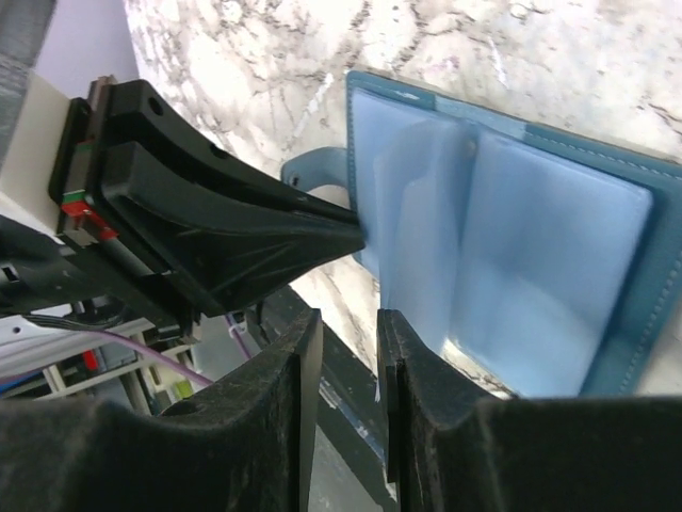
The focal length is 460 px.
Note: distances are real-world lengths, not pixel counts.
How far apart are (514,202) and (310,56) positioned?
149mm

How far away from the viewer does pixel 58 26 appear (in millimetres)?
574

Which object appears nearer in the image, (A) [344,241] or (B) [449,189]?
(B) [449,189]

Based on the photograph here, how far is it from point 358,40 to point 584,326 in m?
0.155

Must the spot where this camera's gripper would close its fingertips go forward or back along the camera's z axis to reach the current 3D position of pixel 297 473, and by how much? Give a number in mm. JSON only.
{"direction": "back", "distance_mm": 52}

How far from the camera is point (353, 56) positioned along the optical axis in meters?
0.216

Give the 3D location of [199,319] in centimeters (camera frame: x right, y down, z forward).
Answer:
(-6.8, 3.1, 22.9)

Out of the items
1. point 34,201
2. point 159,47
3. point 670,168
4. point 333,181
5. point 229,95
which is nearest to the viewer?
point 670,168

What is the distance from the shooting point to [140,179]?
16.2 cm

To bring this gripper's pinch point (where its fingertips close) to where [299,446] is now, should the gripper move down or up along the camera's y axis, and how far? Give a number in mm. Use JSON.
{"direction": "down", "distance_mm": 21}

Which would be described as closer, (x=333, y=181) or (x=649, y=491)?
(x=649, y=491)

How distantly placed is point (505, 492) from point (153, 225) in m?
0.168

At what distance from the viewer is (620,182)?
4.80 inches

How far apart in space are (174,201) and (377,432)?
22.1cm

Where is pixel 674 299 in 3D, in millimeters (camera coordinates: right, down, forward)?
(91, 12, 120)

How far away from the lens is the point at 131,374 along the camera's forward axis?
2518 mm

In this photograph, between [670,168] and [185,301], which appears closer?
[670,168]

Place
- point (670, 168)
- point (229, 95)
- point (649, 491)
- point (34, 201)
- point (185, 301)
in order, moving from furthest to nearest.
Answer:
point (229, 95), point (185, 301), point (34, 201), point (670, 168), point (649, 491)

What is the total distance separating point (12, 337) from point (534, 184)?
1.416ft

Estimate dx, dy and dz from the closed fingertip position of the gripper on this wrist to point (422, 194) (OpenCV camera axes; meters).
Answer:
(0.025, -0.041, 0.012)

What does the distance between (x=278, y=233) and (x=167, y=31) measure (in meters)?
0.346

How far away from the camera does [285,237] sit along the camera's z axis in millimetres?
211

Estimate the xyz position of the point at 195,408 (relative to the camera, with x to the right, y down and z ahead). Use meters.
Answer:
(-0.022, 0.023, 0.073)

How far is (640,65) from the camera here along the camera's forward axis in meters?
0.114

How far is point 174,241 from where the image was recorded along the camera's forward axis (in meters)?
0.186

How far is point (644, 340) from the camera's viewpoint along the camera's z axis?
13.0cm

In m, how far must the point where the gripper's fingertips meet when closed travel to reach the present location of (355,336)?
0.159
